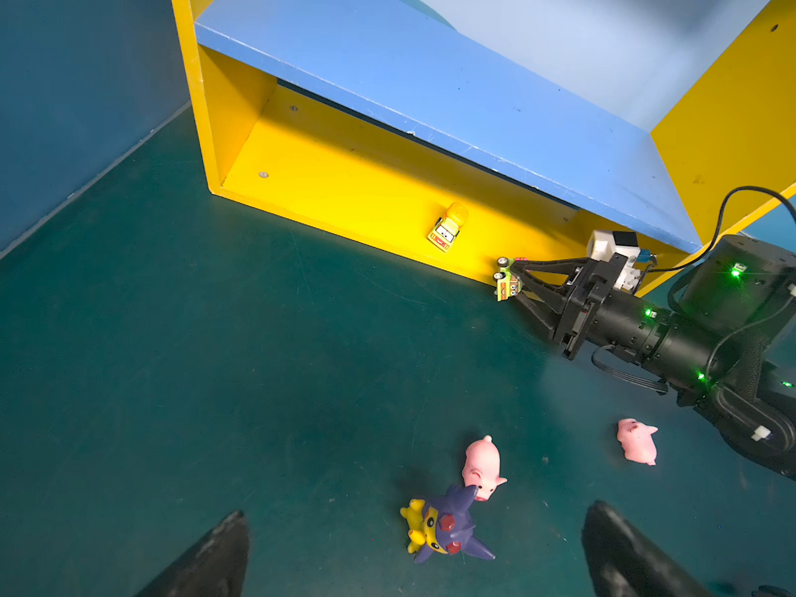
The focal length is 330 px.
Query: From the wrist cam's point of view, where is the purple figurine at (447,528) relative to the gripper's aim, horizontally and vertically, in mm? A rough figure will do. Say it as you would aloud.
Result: right: twenty-four millimetres / down: one hundred twenty-one millimetres
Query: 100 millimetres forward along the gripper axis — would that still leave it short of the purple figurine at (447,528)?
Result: no
